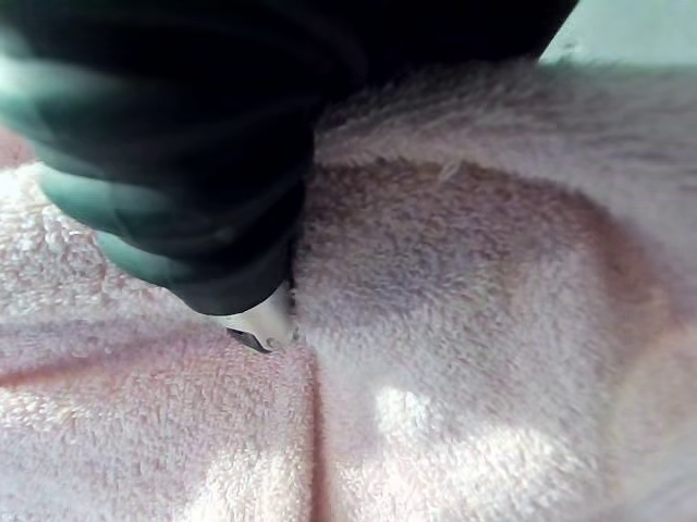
How much distance separates the camera from the surface at (265, 451)?
Options: 0.016 m | 0.030 m | 0.102 m | 0.055 m
0.102 m
Guess how far the surface at (653, 435) is from the lens.
Options: 0.092 m | 0.053 m | 0.030 m
0.092 m
From where the camera sits, does the surface at (241, 289) lie nearer than the surface at (179, 124)?
Options: No | Yes
No
How far is the surface at (653, 435) away from the surface at (453, 434)?
Options: 0.061 m | 0.036 m
0.061 m
